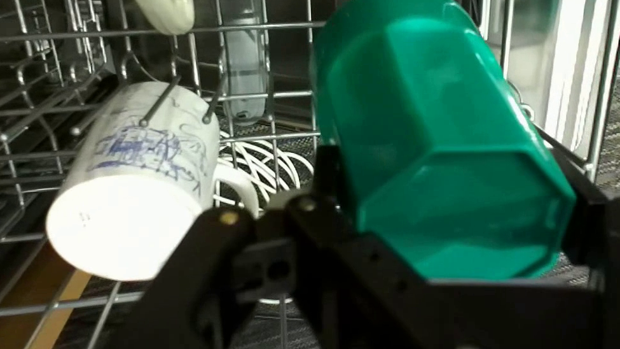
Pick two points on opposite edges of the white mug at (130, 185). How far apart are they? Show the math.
True size ~ 11.7 cm
Edge pixels: (46, 236), (220, 131)
Apparent size = sqrt((220 - 46)**2 + (236 - 131)**2) = 203 px
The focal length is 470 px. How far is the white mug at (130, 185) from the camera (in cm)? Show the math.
Depth = focal length * true size / apparent size = 470 * 11.7 / 203 = 27.1 cm
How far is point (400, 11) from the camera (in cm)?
17.8
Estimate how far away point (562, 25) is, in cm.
37.9
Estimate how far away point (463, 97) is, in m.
0.14
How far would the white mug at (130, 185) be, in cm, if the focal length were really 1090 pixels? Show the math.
Depth = focal length * true size / apparent size = 1090 * 11.7 / 203 = 62.8 cm
